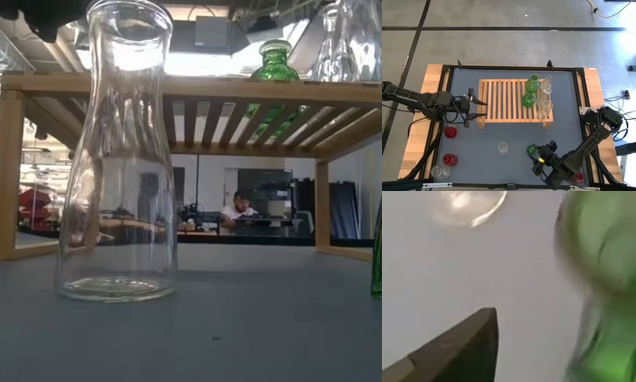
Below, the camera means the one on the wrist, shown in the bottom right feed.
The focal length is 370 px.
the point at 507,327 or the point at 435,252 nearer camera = point at 507,327
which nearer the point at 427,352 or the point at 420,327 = point at 427,352
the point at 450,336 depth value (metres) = 0.087
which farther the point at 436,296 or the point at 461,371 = point at 436,296
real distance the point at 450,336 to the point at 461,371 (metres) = 0.014
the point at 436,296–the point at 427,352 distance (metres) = 0.157
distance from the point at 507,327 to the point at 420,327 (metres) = 0.052
